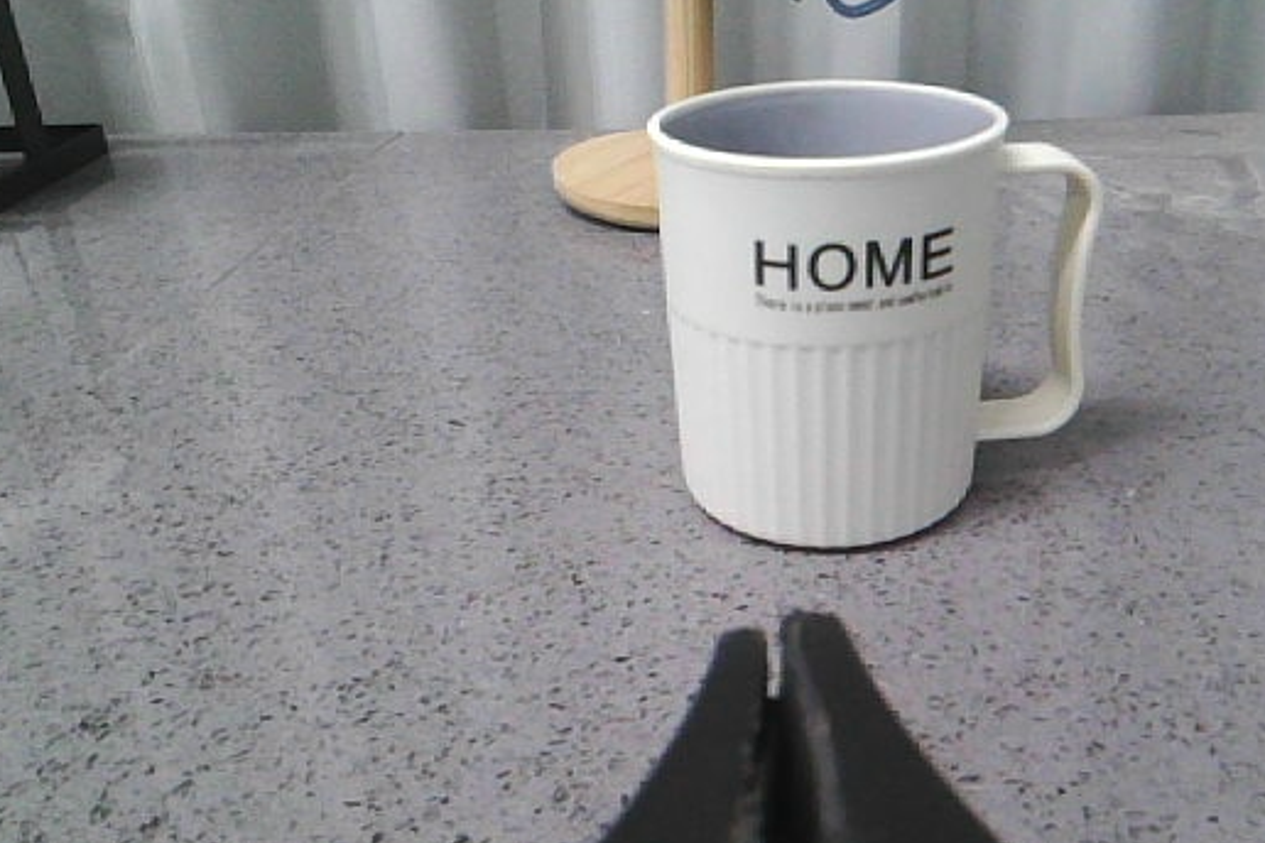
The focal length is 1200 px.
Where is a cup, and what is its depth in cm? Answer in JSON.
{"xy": [824, 207], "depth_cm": 23.6}
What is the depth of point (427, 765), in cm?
21.9
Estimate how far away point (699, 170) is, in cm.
24.3
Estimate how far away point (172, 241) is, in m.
0.502
